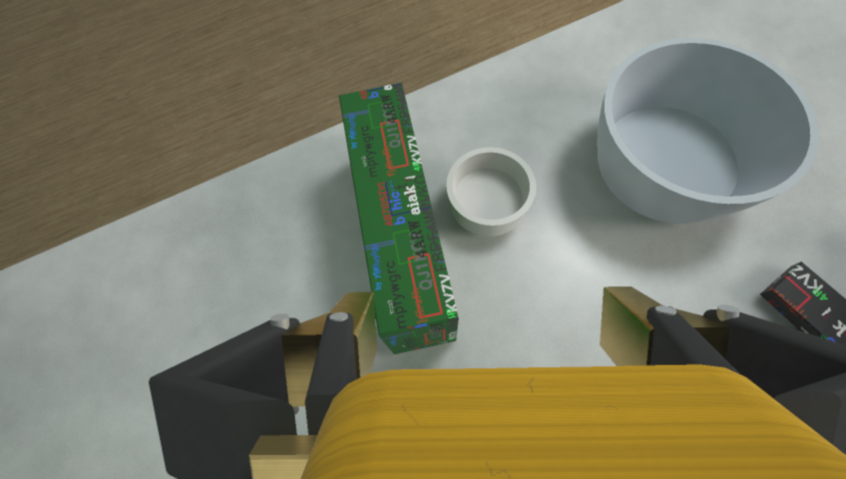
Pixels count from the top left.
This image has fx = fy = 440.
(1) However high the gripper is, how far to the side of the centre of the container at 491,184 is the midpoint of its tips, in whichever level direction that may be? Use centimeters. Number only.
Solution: 10
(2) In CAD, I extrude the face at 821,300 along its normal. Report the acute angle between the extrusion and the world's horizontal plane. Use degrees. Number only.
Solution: 90
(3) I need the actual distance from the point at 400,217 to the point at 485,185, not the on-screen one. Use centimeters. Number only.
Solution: 8
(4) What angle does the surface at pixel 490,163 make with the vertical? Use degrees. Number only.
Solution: 7
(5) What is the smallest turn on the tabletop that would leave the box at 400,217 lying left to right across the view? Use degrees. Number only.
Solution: 78
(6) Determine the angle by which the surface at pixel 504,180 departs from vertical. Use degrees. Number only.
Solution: 89
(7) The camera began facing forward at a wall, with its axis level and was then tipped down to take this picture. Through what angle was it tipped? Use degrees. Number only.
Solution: 68
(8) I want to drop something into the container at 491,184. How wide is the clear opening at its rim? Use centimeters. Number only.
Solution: 4
